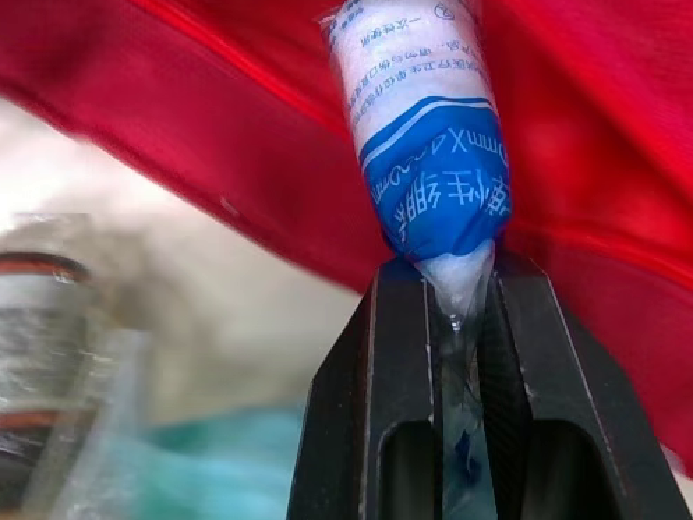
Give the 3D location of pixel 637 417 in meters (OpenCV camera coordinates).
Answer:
(0.032, 0.017, 0.058)

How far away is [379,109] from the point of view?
9.0 centimetres

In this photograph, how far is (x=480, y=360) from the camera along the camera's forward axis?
77mm

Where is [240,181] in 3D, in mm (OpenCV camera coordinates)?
(-26, -20, 138)

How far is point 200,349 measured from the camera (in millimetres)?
127

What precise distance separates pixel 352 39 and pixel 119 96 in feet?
0.25

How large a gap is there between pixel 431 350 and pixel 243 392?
68mm

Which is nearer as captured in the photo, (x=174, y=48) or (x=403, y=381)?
(x=403, y=381)

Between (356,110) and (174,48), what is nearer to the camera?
(356,110)

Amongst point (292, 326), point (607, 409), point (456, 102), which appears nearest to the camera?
point (607, 409)

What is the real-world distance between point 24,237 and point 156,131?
41 mm

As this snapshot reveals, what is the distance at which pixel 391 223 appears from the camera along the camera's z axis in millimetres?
85

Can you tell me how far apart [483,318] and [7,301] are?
0.327ft

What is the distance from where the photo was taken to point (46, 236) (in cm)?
13.8

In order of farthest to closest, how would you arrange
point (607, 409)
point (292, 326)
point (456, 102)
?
point (292, 326) → point (456, 102) → point (607, 409)

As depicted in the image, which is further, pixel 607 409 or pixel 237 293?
pixel 237 293

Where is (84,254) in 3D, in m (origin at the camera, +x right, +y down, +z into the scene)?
(-0.063, -0.001, 0.136)

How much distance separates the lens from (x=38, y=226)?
139 mm

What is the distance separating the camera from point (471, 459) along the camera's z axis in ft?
0.27

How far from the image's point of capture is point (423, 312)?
0.227 ft

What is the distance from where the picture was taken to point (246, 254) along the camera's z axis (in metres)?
0.13

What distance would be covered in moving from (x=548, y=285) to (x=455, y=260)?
0.52 inches

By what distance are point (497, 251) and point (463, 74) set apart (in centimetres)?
3.1
